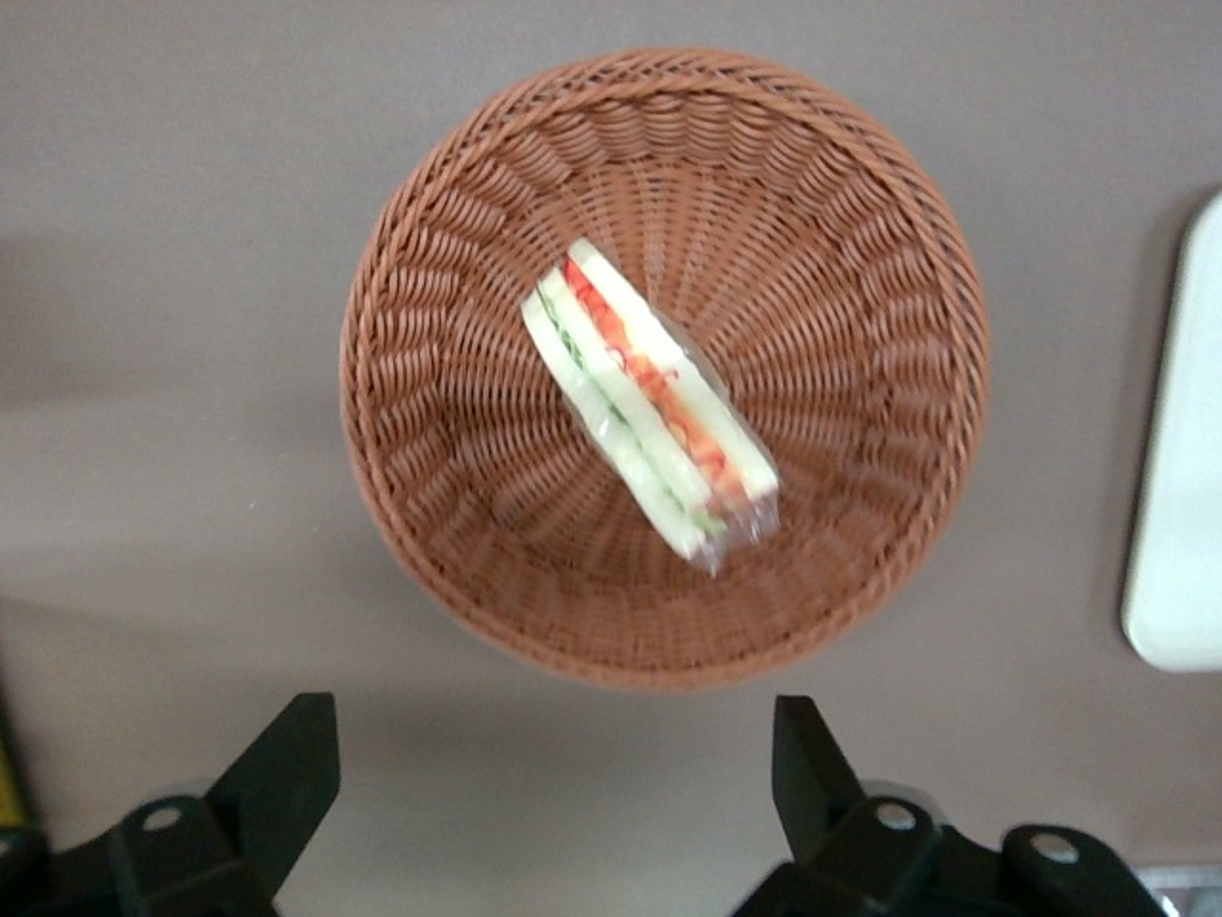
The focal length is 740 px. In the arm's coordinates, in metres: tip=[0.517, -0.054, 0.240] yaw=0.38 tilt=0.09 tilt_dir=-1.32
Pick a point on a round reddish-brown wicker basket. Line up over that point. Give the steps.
Round reddish-brown wicker basket: pixel (862, 289)
Going straight down, the gripper lands at: (594, 457)
Offset right in the picture: about 0.132 m
Offset up in the picture: about 0.083 m
Picture right, in the arm's axes = (cos(yaw), sin(yaw)) = (cos(0.38), sin(0.38)) = (0.929, 0.371)
Picture up, in the arm's axes = (-sin(yaw), cos(yaw)) = (-0.371, 0.929)
Move = offset right * picture right + offset up * picture up = 0.132 * (0.929, 0.371) + 0.083 * (-0.371, 0.929) = (0.092, 0.126) m
Goal = tip + move = (0.517, -0.054) + (0.092, 0.126) = (0.609, 0.072) m
Distance to move = sqrt(0.092^2 + 0.126^2) = 0.156 m
Lined up already (within 0.02 m)? 0.156 >= 0.02, so no
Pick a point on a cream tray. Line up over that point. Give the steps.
Cream tray: pixel (1180, 480)
Going straight down, the gripper lands at: (594, 457)
Offset right in the picture: about 0.318 m
Offset up in the picture: about -0.020 m
Picture right, in the arm's axes = (cos(yaw), sin(yaw)) = (cos(0.38), sin(0.38)) = (0.929, 0.371)
Picture up, in the arm's axes = (-sin(yaw), cos(yaw)) = (-0.371, 0.929)
Move = offset right * picture right + offset up * picture up = 0.318 * (0.929, 0.371) + (-0.020) * (-0.371, 0.929) = (0.303, 0.099) m
Goal = tip + move = (0.517, -0.054) + (0.303, 0.099) = (0.820, 0.045) m
Distance to move = sqrt(0.303^2 + 0.099^2) = 0.319 m
Lined up already (within 0.02 m)? 0.319 >= 0.02, so no
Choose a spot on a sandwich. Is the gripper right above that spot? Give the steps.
Sandwich: pixel (650, 421)
Going straight down, the gripper lands at: (594, 457)
Offset right in the picture: about 0.025 m
Offset up in the picture: about 0.035 m
Picture right, in the arm's axes = (cos(yaw), sin(yaw)) = (cos(0.38), sin(0.38)) = (0.929, 0.371)
Picture up, in the arm's axes = (-sin(yaw), cos(yaw)) = (-0.371, 0.929)
Move = offset right * picture right + offset up * picture up = 0.025 * (0.929, 0.371) + 0.035 * (-0.371, 0.929) = (0.010, 0.042) m
Goal = tip + move = (0.517, -0.054) + (0.010, 0.042) = (0.527, -0.012) m
Distance to move = sqrt(0.010^2 + 0.042^2) = 0.043 m
Lined up (within 0.02 m)? 0.043 >= 0.02, so no
